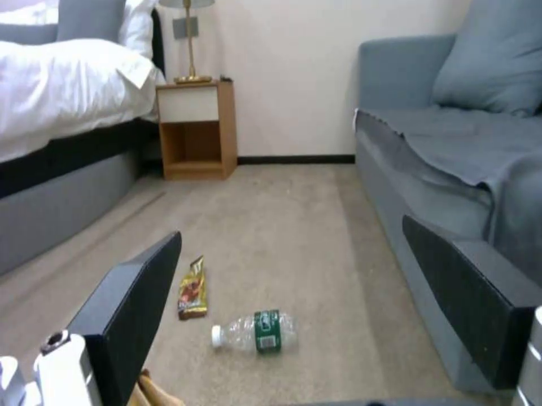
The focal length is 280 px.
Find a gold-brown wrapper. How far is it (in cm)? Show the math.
Location: (192, 289)
Edge pixels: (179, 289), (206, 286)
Size in the image = sqrt((206 - 179)^2 + (289 - 286)^2) = 27 px
Actual size: about 7.4 cm
Depth = focal length * actual size / size in the image = 280 * 7.4 / 27 = 76.7 cm
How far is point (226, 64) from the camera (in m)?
1.856
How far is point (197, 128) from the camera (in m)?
1.934
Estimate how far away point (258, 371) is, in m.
0.546
